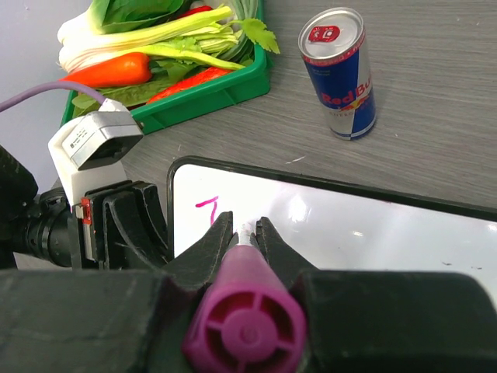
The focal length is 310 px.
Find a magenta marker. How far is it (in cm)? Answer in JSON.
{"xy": [249, 325], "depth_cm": 4.8}
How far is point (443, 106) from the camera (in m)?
0.309
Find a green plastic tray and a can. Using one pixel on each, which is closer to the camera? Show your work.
Green plastic tray: pixel (247, 83), depth ≈ 38.3 cm
Can: pixel (331, 39), depth ≈ 23.2 cm
Compare the depths: 23.2 < 38.3
Closer to the camera: can
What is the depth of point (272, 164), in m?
0.372
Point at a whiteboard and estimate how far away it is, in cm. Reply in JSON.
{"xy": [340, 231], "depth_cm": 17.5}
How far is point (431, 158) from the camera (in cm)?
29.7
